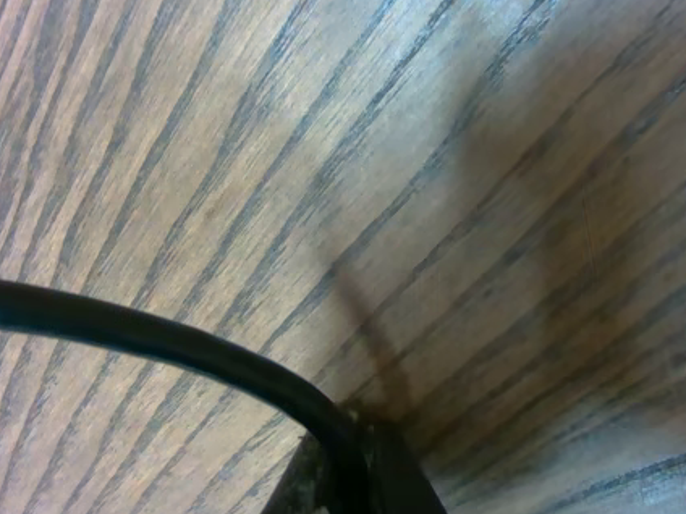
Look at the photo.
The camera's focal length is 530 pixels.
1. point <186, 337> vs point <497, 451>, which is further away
Point <497, 451>.
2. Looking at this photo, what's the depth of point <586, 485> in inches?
3.3 in.
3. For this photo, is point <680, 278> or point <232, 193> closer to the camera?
Point <680, 278>.
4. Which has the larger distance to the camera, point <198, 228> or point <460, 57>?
Point <198, 228>.
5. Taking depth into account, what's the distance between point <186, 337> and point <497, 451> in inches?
2.2 in.
